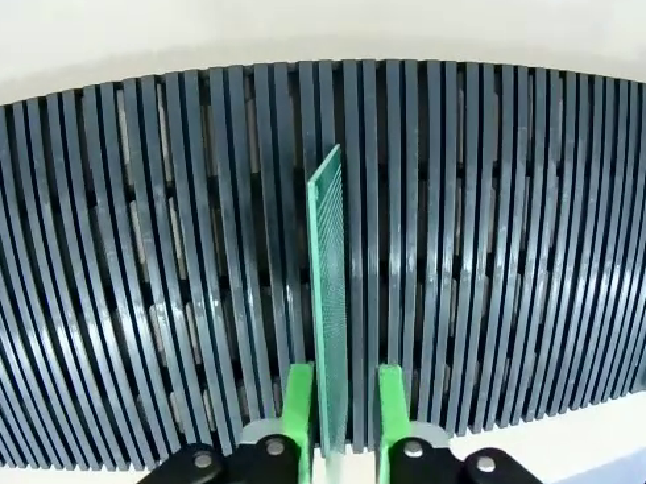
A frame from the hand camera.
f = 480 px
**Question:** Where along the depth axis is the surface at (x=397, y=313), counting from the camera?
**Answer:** 19.4cm

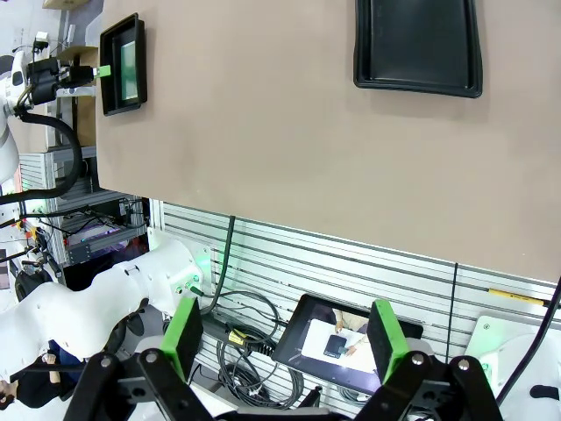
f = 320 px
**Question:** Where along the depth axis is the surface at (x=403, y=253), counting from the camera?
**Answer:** 49.9cm

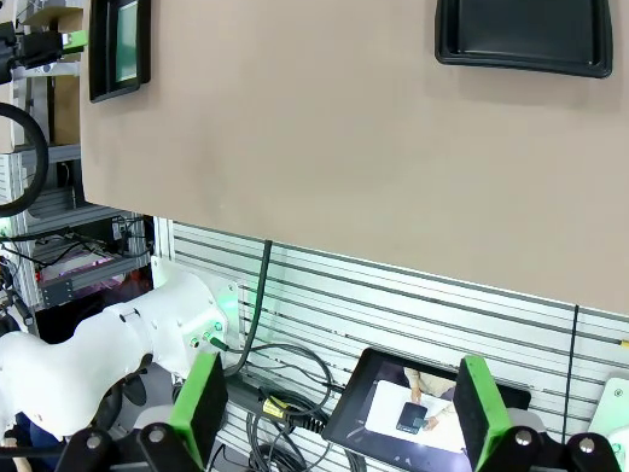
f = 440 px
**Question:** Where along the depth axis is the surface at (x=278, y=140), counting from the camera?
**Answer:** 45.0cm

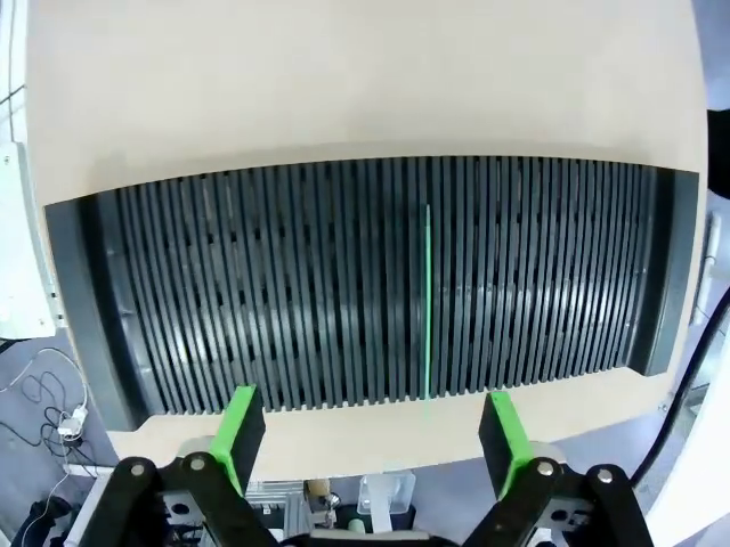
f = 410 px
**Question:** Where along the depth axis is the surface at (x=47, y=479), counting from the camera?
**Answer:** 143.9cm

